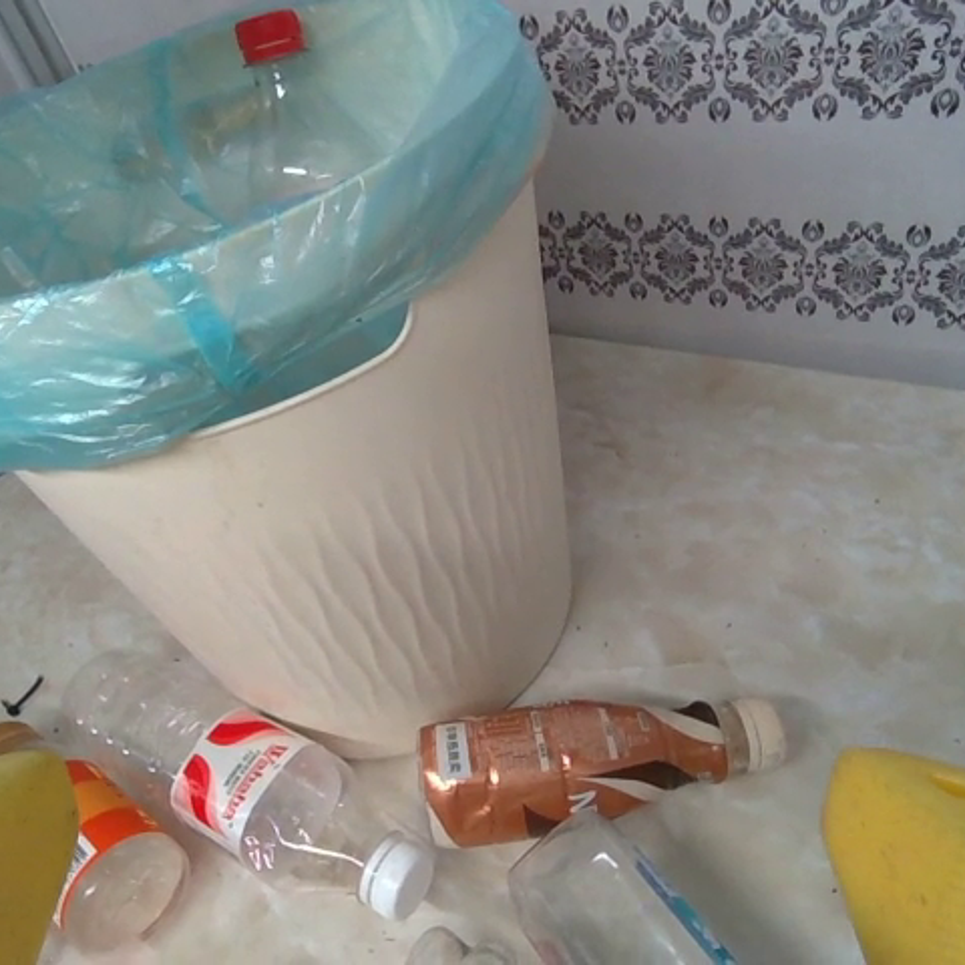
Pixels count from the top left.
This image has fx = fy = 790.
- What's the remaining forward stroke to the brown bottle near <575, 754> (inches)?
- 7.4 in
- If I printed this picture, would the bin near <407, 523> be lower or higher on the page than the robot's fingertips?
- higher
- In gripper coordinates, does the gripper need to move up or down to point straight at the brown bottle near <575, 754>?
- down
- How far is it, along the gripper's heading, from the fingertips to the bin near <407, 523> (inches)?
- 7.7 in
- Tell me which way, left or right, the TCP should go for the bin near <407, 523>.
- left
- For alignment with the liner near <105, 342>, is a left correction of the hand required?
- yep
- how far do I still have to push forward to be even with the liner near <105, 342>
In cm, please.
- 13.9 cm
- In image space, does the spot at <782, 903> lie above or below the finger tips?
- below
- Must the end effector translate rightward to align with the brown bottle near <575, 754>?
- yep
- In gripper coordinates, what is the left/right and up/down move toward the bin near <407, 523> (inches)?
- 0.5 in to the left, 2.7 in down
